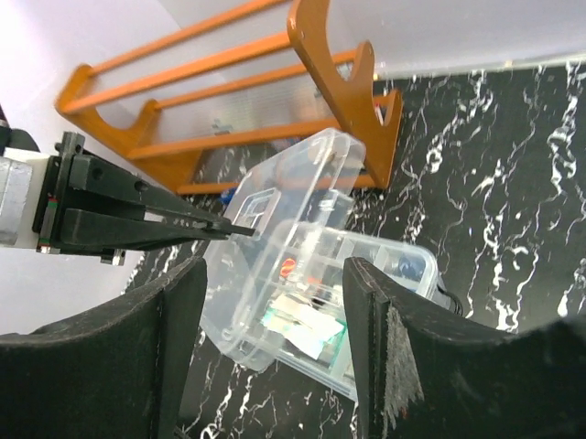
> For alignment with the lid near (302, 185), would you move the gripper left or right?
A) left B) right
B
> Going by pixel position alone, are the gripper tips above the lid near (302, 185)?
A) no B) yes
A
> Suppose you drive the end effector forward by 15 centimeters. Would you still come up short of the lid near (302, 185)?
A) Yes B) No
B
